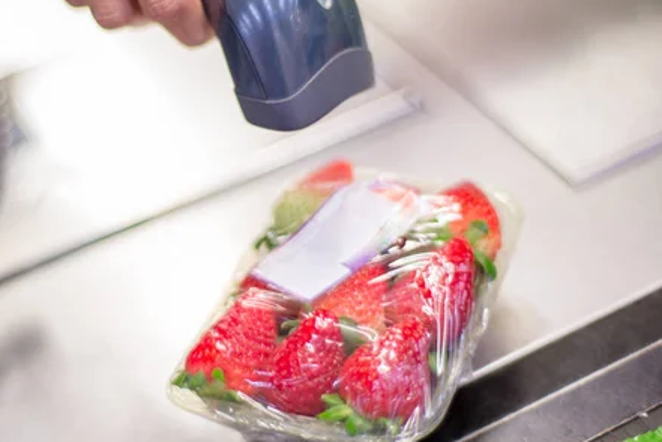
Estimate the true distance between the white label located at (337, 241) and the strawberry located at (239, 345). Reply in plain English.
=> Estimated: 6.8 centimeters.
Estimate the true distance between the red strawberry located at (306, 364) and the gray barcode scanner located at (276, 15). Reply in plain English.
=> Estimated: 13.7 centimeters.
Estimate the true distance between the spot at pixel (302, 373) and the spot at pixel (287, 47). Reply in plain English.
=> Estimated: 12.8 centimeters.
Estimate the true distance between the spot at pixel (305, 69) and the spot at pixel (428, 62). Reply in plain English.
=> Estimated: 24.2 centimeters.
